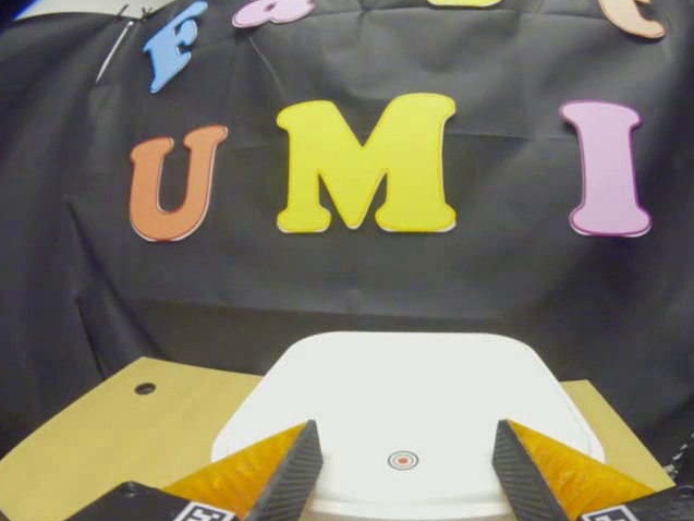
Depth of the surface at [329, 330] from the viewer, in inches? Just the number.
27.6
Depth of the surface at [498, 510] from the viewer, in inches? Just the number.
3.7
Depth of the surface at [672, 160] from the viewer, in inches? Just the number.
17.0
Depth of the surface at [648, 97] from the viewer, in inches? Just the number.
16.6
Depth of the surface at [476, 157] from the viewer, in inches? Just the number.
22.9
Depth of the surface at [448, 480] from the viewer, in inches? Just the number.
4.6
